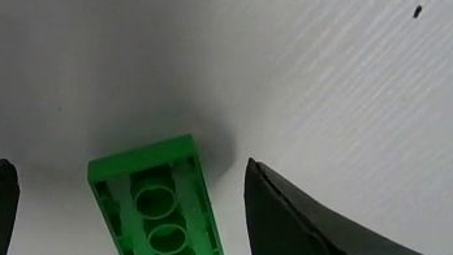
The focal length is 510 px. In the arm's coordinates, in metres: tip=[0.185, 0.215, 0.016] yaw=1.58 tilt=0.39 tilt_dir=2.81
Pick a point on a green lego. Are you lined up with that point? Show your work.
Green lego: pixel (149, 190)
Spot straight below the gripper: (129, 170)
Error right in the picture ≈ 0.005 m
Error up in the picture ≈ -0.007 m
Picture right, in the arm's axes = (cos(yaw), sin(yaw)) = (cos(1.58), sin(1.58)) = (-0.009, 1.000)
Picture up, in the arm's axes = (-sin(yaw), cos(yaw)) = (-1.000, -0.009)
Move = error right × picture right + error up × picture up = 0.005 × (-0.009, 1.000) + (-0.007) × (-1.000, -0.009) = (0.007, 0.005) m
New position = tip + move = (0.185, 0.215) + (0.007, 0.005) = (0.192, 0.220) m
Length of the move = √(0.007² + 0.005²) = 0.009 m
Lined up (within 0.02 m)? 0.009 < 0.02, so yes
